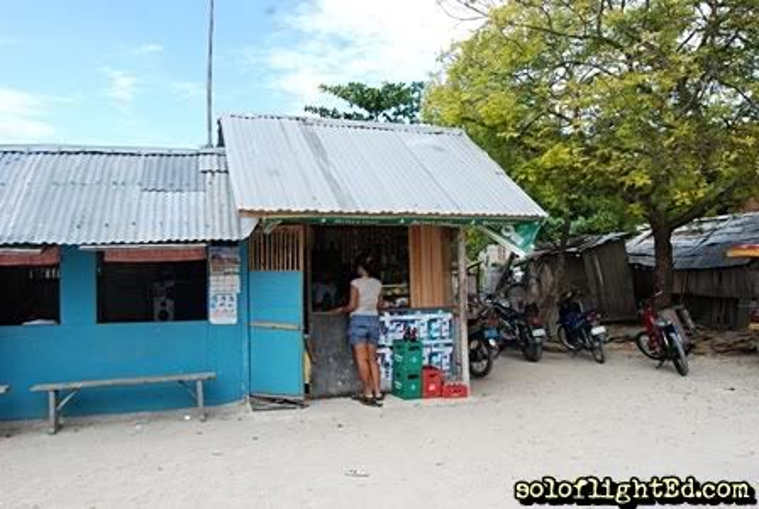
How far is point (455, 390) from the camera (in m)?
8.961
